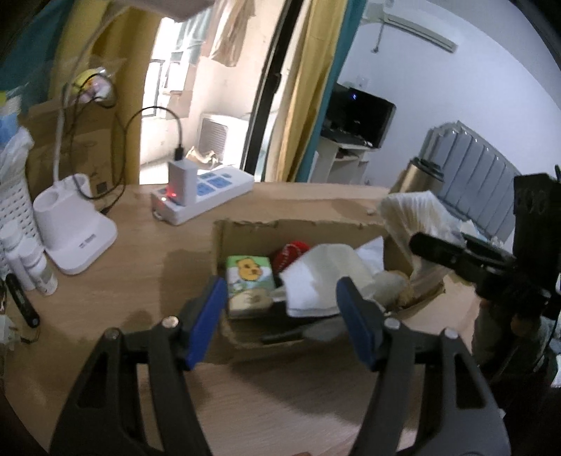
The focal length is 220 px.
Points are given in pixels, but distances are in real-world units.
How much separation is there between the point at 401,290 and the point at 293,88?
905 millimetres

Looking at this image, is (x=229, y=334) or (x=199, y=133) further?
(x=199, y=133)

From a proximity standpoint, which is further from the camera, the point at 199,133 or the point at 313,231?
the point at 199,133

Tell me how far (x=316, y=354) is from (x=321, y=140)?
1229 millimetres

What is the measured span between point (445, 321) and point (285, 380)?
274mm

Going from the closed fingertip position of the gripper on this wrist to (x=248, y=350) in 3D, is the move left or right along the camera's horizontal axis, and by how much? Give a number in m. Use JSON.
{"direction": "left", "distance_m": 0.019}

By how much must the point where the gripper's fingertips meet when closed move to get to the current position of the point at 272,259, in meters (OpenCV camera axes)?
(-0.008, 0.003, 0.116)

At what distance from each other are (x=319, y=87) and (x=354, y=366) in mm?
1069

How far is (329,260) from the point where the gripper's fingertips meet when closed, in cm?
7.8

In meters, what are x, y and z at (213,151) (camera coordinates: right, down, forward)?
(-0.734, -0.844, 2.224)

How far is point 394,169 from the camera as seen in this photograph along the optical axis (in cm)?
190.1

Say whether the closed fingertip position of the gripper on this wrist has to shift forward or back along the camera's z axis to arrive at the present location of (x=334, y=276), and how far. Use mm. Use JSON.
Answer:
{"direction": "forward", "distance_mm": 52}

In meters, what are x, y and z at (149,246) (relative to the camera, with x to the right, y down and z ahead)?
(-0.164, 0.025, 0.235)

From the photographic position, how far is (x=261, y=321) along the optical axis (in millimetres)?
194

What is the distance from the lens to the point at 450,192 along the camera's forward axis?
5.403 feet

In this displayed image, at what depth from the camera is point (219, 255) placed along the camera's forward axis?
0.716 feet

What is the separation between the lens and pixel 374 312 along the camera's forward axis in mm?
83

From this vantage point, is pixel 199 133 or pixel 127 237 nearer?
pixel 127 237

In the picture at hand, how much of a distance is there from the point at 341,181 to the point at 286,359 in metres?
1.633

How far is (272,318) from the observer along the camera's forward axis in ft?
0.653

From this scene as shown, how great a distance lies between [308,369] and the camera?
16.7cm

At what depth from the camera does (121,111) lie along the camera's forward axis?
0.283 metres

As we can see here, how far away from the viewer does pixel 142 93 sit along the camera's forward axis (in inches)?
11.75

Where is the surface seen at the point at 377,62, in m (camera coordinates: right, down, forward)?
(0.958, -1.610, 1.482)

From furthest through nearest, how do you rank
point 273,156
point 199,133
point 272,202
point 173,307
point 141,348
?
point 199,133
point 273,156
point 272,202
point 173,307
point 141,348

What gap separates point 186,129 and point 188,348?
2.523 meters

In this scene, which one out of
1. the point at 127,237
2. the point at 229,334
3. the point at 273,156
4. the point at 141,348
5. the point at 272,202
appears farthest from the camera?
the point at 273,156
